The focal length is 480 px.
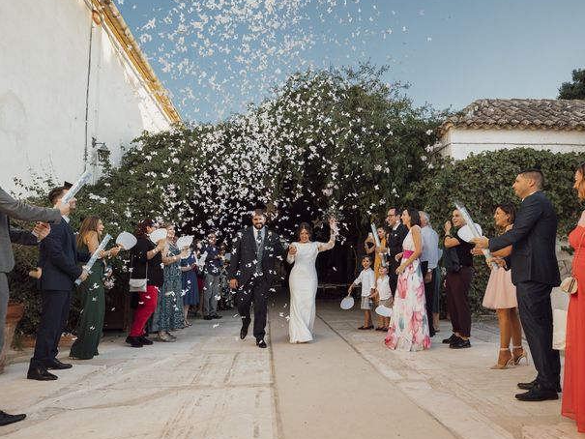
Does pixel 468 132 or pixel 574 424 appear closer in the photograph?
pixel 574 424

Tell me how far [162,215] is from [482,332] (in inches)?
250

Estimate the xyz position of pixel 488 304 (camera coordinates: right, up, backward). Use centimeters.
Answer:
(212, -91, -523)

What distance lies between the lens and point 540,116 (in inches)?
447

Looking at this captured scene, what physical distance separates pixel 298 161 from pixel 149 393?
24.6 ft

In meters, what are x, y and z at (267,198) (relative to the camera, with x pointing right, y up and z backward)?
(-0.60, 0.50, -11.52)

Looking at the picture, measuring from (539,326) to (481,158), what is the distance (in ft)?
23.3

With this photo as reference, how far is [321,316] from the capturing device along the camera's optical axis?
1094 cm

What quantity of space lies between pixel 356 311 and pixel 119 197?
6270mm

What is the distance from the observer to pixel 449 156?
10497mm

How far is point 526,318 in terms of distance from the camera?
3899 mm

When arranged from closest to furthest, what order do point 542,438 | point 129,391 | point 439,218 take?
point 542,438, point 129,391, point 439,218

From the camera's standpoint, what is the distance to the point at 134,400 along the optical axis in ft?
12.5

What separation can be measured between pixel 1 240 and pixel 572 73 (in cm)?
3241

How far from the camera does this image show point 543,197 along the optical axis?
3.99 m

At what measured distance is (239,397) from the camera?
3.84m

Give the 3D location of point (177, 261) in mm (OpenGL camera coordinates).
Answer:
(-1884, -688, -7928)

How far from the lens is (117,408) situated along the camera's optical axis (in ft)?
11.8

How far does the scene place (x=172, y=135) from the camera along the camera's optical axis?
11511mm

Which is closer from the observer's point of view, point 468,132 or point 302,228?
point 302,228

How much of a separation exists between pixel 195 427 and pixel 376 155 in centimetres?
845

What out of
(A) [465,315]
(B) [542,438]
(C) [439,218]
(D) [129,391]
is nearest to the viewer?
(B) [542,438]

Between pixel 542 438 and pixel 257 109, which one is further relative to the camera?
pixel 257 109
